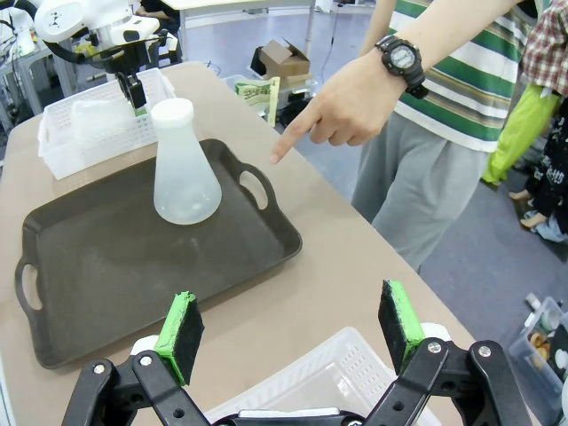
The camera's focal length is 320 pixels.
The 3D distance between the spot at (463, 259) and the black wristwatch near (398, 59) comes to 1.51 m.
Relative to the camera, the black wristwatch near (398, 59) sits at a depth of 0.31 m.
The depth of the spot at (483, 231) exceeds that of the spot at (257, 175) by 1.16 m.
